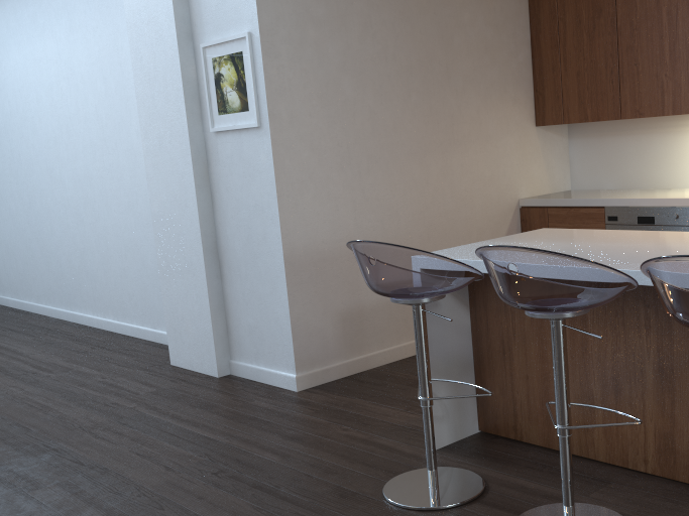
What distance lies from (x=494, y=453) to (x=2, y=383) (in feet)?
11.8

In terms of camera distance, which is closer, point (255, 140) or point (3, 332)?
point (255, 140)

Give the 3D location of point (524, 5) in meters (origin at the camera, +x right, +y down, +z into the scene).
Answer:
(1.23, -1.73, 6.11)

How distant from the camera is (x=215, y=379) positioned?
5489 millimetres

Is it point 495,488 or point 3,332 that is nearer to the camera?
point 495,488

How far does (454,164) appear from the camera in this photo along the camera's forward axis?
5753 millimetres

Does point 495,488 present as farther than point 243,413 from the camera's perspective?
No

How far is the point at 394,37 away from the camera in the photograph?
5.39 metres

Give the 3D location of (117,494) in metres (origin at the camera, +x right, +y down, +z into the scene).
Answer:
(-0.94, 0.99, 3.77)

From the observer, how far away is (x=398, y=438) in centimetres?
408

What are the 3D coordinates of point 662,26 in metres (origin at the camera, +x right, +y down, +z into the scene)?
(1.93, -1.41, 5.37)

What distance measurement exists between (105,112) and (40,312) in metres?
2.57

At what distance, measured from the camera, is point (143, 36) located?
5.56 meters

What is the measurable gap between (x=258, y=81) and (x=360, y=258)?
1.93 meters

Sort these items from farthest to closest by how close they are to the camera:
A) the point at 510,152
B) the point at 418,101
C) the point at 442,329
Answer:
the point at 510,152, the point at 418,101, the point at 442,329

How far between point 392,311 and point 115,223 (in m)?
2.63

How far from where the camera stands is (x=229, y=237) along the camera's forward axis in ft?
17.6

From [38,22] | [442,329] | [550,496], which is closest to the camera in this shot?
[550,496]

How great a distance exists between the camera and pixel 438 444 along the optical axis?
153 inches

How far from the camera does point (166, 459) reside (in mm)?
4137

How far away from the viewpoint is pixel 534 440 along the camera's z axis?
12.4 feet

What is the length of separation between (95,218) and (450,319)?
4.71 m

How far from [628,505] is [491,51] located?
3600 mm
